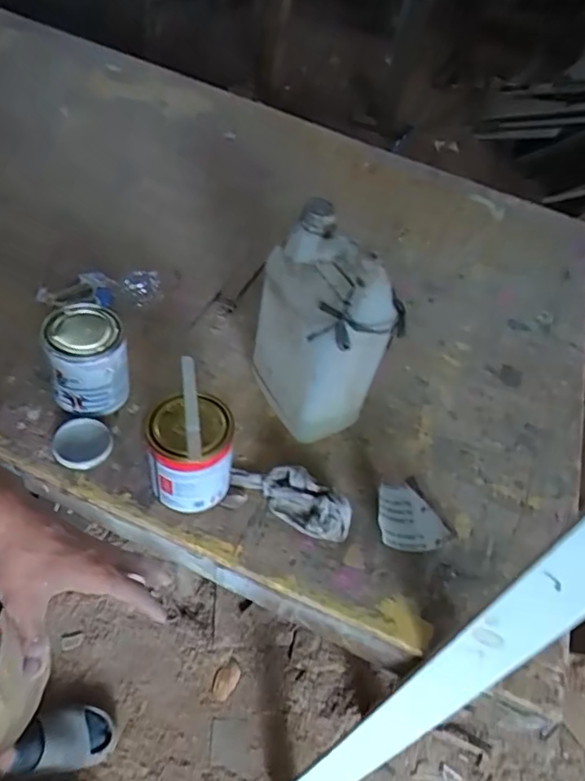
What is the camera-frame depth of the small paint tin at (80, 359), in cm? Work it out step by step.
Edges: (85, 302), (85, 415)
Physical span across the line of sight ≈ 16.3 cm
Span in the image = 415 - 302 = 113 px
Focal length ≈ 560 px
Depth = focal length · physical span / span in the image = 560 · 16.3 / 113 = 80.8 cm
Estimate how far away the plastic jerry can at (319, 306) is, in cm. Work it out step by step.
Edges: (316, 198), (316, 442)
Physical span across the line of sight ≈ 33.7 cm
Span in the image = 442 - 198 = 244 px
Depth = focal length · physical span / span in the image = 560 · 33.7 / 244 = 77.3 cm
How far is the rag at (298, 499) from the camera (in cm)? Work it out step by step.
Edges: (234, 468), (339, 542)
Physical span across the line of sight ≈ 17.8 cm
Span in the image = √((339 - 234)² + (542 - 468)²) = 128 px
Depth = focal length · physical span / span in the image = 560 · 17.8 / 128 = 77.9 cm
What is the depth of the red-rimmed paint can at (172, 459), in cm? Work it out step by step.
Edges: (199, 394), (198, 513)
Physical span across the line of sight ≈ 15.7 cm
Span in the image = √((199 - 198)² + (513 - 394)²) = 119 px
Depth = focal length · physical span / span in the image = 560 · 15.7 / 119 = 73.9 cm
